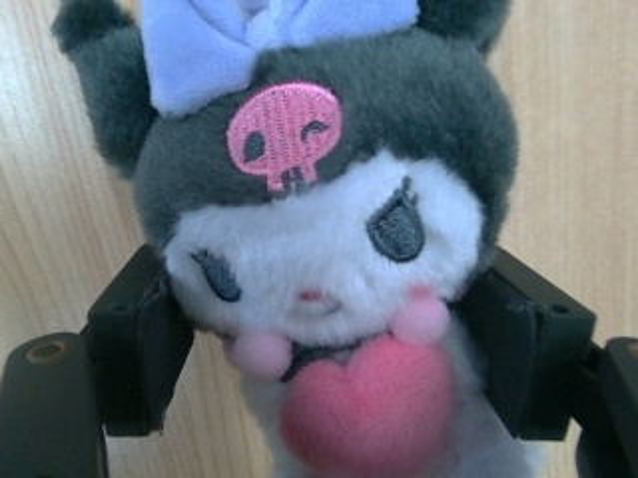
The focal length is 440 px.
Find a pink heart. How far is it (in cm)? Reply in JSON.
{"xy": [365, 413], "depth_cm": 6.9}
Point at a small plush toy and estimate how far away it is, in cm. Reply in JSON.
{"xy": [304, 122], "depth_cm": 6.5}
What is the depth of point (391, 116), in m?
0.064
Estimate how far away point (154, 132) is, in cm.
7.2
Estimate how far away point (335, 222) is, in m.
0.069
